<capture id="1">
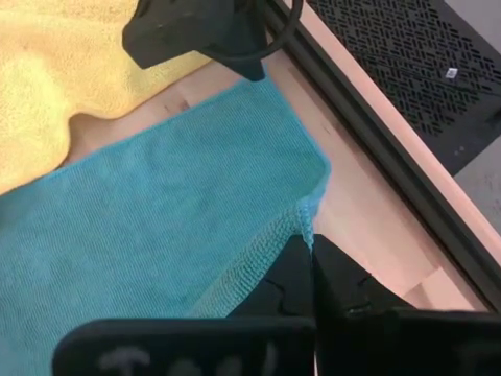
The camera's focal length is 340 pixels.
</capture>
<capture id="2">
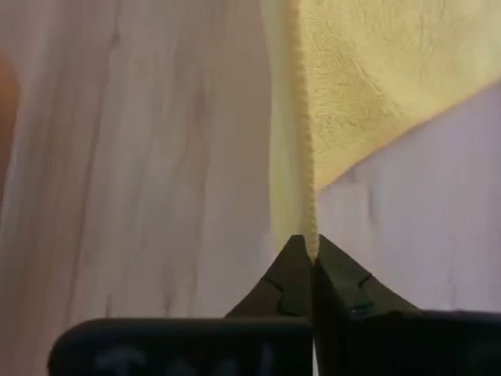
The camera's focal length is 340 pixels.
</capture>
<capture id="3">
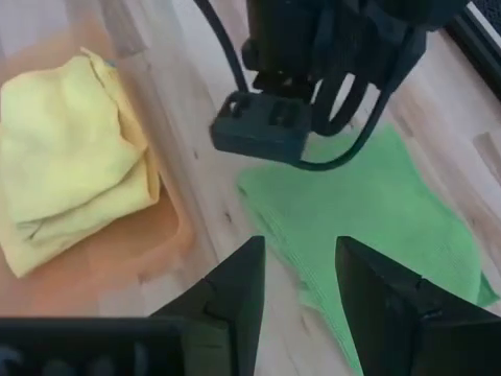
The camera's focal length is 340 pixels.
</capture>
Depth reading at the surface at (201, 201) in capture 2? 6.4 inches
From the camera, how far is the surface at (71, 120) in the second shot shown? 6.4 inches
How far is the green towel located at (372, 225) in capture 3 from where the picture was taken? 12.3 inches
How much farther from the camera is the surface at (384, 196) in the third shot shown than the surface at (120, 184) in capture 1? 1.7 inches
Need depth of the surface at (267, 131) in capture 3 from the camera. 7.4 inches
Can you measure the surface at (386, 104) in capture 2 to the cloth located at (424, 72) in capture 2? 1.2 inches
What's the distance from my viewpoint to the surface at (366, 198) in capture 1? 10.5 inches
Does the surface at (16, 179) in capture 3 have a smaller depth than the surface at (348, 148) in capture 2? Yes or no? no
